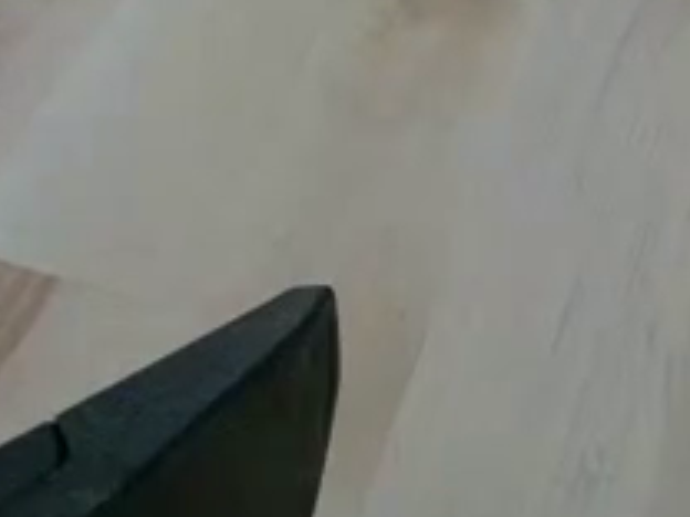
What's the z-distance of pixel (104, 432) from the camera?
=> Approximately 8.0 centimetres.
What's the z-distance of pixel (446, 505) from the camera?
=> Approximately 17.9 centimetres.
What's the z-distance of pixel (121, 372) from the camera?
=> Approximately 19.6 centimetres.
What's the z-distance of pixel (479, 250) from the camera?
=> Approximately 20.2 centimetres.
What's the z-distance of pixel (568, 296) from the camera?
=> Approximately 19.5 centimetres.
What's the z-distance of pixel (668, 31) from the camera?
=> Approximately 22.5 centimetres.
